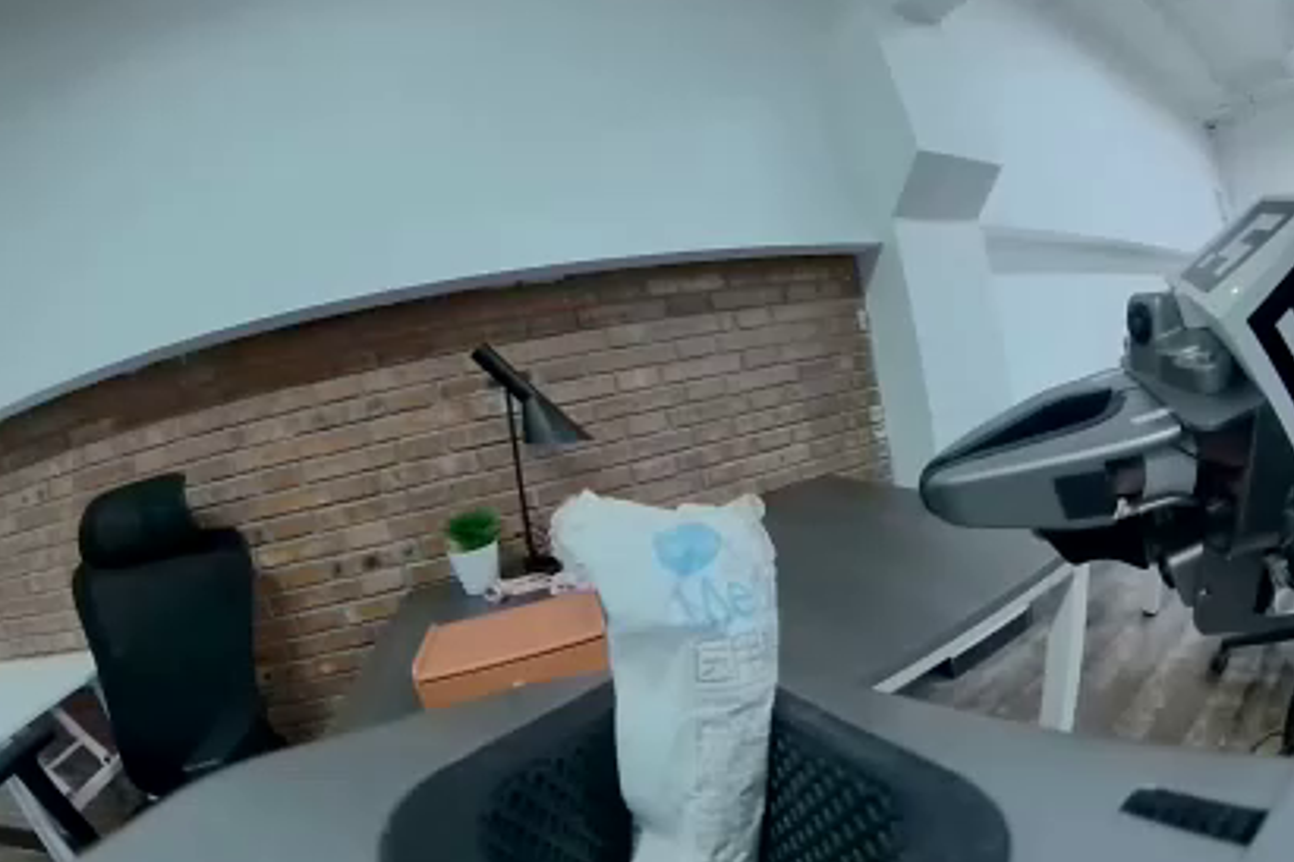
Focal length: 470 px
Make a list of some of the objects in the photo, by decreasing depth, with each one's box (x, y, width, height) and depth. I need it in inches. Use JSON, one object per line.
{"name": "black desk lamp", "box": [472, 346, 117, 227], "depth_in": 39.0}
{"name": "green potted plant", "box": [444, 507, 57, 91], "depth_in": 38.0}
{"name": "orange box", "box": [412, 591, 196, 117], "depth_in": 22.1}

